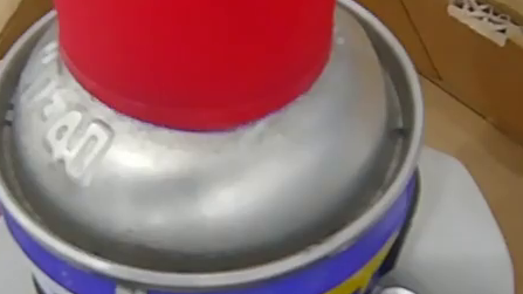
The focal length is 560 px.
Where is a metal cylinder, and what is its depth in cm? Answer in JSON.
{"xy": [207, 266], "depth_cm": 7.1}
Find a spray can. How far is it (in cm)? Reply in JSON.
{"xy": [202, 142], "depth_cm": 6.9}
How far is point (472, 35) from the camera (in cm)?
18.7
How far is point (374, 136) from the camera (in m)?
0.077
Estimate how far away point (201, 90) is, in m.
0.064
